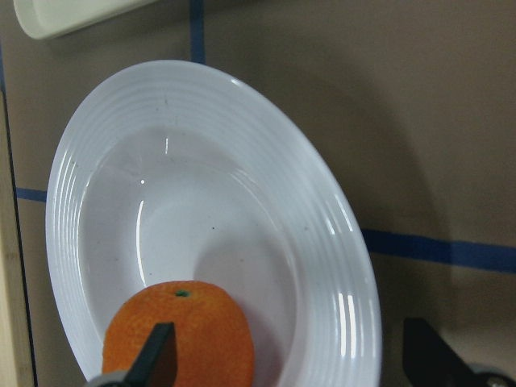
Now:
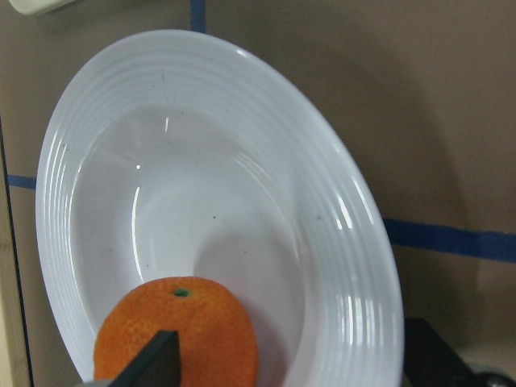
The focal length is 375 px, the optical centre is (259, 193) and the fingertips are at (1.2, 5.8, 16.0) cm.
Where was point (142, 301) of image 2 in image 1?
[145, 300]
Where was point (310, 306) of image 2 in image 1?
[301, 308]
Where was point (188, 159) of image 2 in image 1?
[188, 174]
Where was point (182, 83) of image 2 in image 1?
[183, 107]
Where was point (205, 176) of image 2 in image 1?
[205, 191]
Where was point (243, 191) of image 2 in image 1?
[239, 204]
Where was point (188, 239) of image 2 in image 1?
[188, 247]
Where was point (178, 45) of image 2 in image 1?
[179, 74]
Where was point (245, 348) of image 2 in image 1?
[240, 344]
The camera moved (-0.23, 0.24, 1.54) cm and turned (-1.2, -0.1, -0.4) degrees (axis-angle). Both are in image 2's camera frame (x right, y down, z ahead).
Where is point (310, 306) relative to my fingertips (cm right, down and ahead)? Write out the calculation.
Same point in image 1: (301, 308)
Lens distortion: small
Without the rotation = (301, 308) rotated by (1.2, 0.1, 0.4) degrees = (301, 300)
Disparity in x = 301 - 310 = -9 px, too small to triangulate
Depth ≈ 14.6 cm
Right of the camera = (x - centre x) × depth / focal length = (310 - 259) × 14.6 / 375 = 2.0 cm
Down from the camera = (y - centre y) × depth / focal length = (306 - 193) × 14.6 / 375 = 4.4 cm
Offset = (right, down, depth) - fingertips = (2.0, 4.4, 14.6) - (1.2, 5.8, 16.0) = (0.8, -1.4, -1.4) cm
Between the fingers? maybe
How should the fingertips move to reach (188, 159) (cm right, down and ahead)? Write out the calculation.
Same point in image 1: (188, 174)
Lens distortion: small
Without the rotation = (188, 174) rotated by (1.2, 0.1, 0.4) degrees = (189, 166)
Disparity in y = 166 - 159 = 7 px, too small to triangulate
Depth ≈ 18.4 cm
Right of the camera = (x - centre x) × depth / focal length = (188 - 259) × 18.4 / 375 = -3.5 cm
Down from the camera = (y - centre y) × depth / focal length = (159 - 193) × 18.4 / 375 = -1.7 cm
Offset = (right, down, depth) - fingertips = (-3.5, -1.7, 18.4) - (1.2, 5.8, 16.0) = (-4.7, -7.5, 2.4) cm
Between the fingers? no
